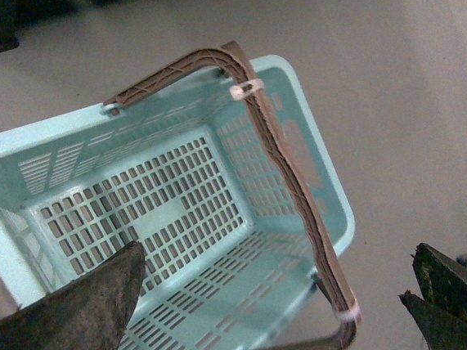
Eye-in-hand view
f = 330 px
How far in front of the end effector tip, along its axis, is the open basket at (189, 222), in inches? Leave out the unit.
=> 13
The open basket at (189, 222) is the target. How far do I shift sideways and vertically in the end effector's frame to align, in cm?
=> left: 10, down: 24
